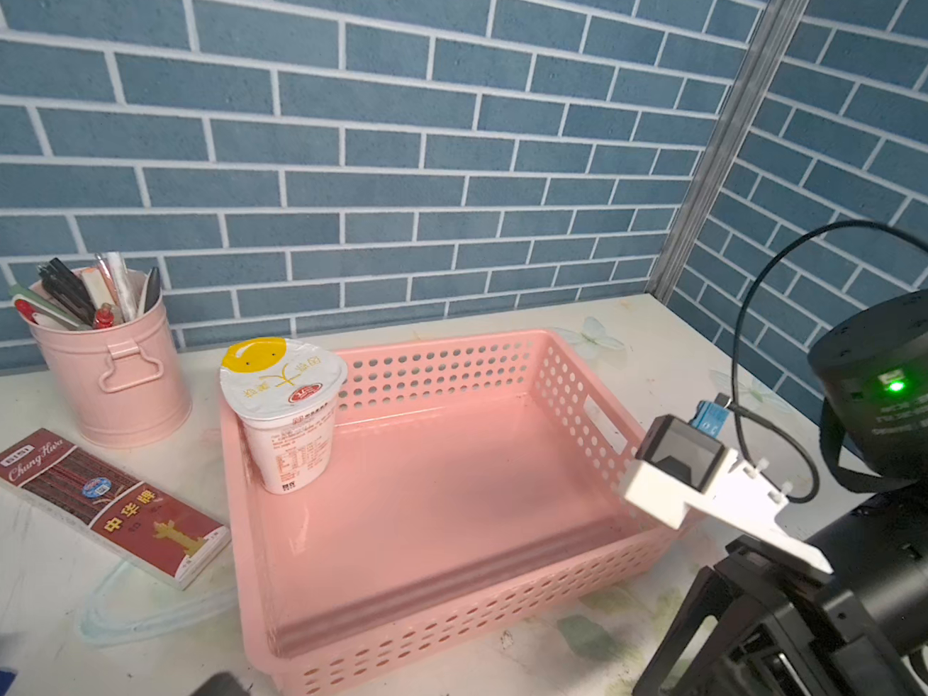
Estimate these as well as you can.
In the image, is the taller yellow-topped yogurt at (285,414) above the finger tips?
Yes.
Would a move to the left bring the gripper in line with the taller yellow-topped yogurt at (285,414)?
Yes.
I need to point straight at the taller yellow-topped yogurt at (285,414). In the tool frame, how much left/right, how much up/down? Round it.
14 cm to the left, 7 cm down.
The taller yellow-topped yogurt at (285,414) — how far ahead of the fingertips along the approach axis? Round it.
24 cm.
